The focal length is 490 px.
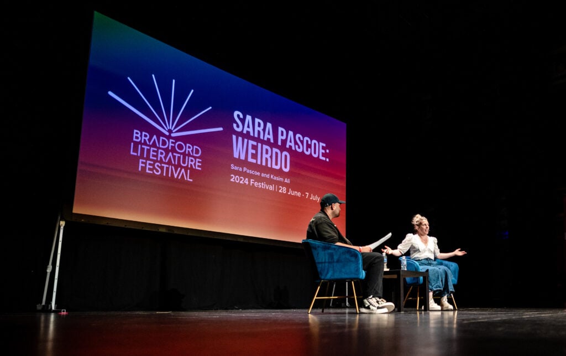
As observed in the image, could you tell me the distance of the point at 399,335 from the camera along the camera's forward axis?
1674 mm

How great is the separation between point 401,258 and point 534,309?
4.96ft

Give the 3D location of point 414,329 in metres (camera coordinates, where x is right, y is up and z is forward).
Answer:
(0.53, -0.61, 1.95)

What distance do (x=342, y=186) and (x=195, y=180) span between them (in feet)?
8.43

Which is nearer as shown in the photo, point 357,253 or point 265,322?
point 265,322

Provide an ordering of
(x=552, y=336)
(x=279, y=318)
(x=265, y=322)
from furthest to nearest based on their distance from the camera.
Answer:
(x=279, y=318)
(x=265, y=322)
(x=552, y=336)

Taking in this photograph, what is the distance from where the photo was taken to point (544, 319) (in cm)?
288

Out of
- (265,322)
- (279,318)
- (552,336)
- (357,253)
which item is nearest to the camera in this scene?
(552,336)

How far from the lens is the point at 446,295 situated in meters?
5.14

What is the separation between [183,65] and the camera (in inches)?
205

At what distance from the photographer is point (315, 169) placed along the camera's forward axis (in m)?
6.51

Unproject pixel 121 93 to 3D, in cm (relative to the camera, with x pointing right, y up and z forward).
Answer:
(-152, 80, 457)

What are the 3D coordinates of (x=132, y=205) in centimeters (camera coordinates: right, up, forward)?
(-140, -25, 453)

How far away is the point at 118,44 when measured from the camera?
4.62 meters

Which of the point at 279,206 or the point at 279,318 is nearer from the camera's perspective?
the point at 279,318

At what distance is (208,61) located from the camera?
5.48m

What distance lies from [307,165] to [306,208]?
0.56 metres

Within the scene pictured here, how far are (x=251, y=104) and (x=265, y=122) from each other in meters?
0.28

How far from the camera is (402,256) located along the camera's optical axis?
17.2 feet

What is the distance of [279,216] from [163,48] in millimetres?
2328

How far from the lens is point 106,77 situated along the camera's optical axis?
4.48 m

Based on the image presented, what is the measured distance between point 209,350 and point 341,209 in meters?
5.62

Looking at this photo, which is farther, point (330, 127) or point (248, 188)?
point (330, 127)
